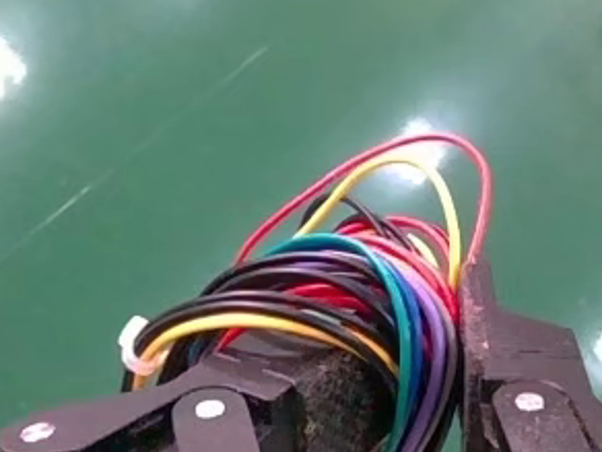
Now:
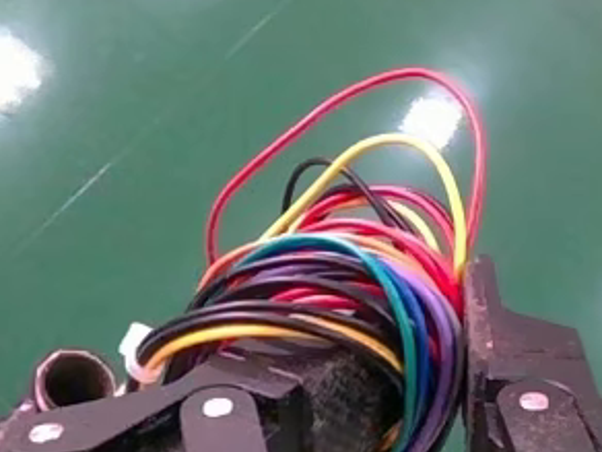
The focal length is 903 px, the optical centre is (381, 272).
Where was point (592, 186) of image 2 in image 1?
[565, 244]
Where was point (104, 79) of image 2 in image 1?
[92, 98]
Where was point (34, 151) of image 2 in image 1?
[14, 165]
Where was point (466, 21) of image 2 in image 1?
[456, 70]
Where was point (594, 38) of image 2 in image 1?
[579, 96]
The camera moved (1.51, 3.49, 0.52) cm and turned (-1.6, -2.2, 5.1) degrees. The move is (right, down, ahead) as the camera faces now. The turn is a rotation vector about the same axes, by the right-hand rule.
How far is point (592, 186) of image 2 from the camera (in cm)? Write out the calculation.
Match in image 1: (565, 244)
Lens distortion: small
Corrected for the turn = (565, 244) rotated by (1.6, 2.2, -5.1) degrees = (597, 200)
Parallax in y = 200 − 186 = 14 px
Pixels from centre = 200 − 272 = -72 px
Depth = (focal length × move down − pixels from centre × move ahead) ÷ parallax = (903 × 3.49 − (-72) × 0.52) ÷ 14 = (3151.47 − (-37.44)) ÷ 14 = 3188.91 ÷ 14 = 227.8 cm
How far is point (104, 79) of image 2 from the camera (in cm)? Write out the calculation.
Match in image 1: (92, 98)
Lens distortion: small
Corrected for the turn = (92, 98) rotated by (1.6, 2.2, -5.1) degrees = (113, 99)
Parallax in y = 99 − 79 = 20 px
Pixels from centre = 99 − 272 = -173 px
Depth = (focal length × move down − pixels from centre × move ahead) ÷ parallax = (903 × 3.49 − (-173) × 0.52) ÷ 20 = (3151.47 − (-89.96)) ÷ 20 = 3241.43 ÷ 20 = 162.1 cm
